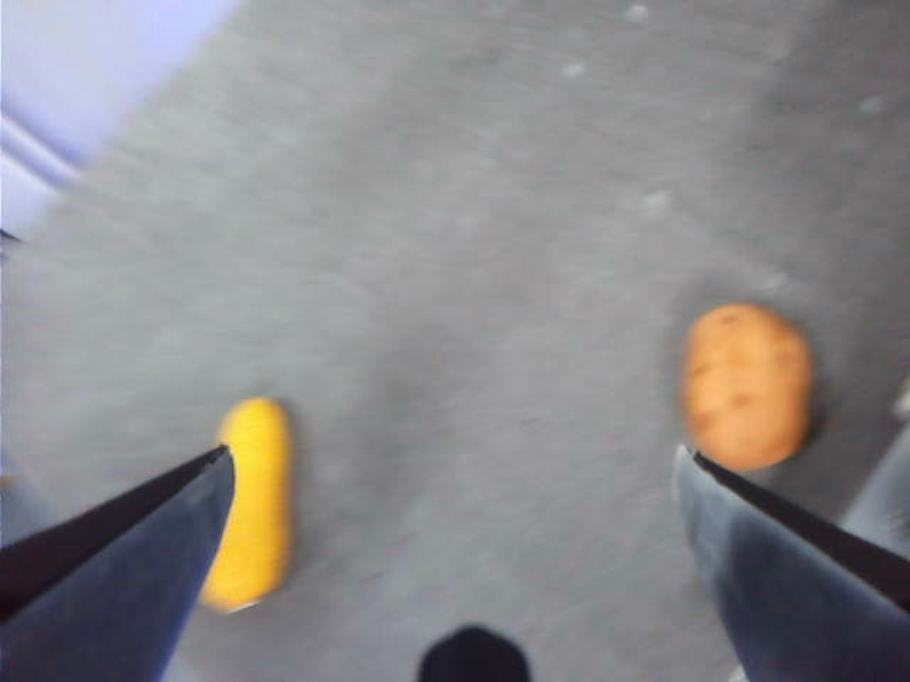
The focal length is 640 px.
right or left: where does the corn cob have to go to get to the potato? right
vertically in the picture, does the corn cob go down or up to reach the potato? up
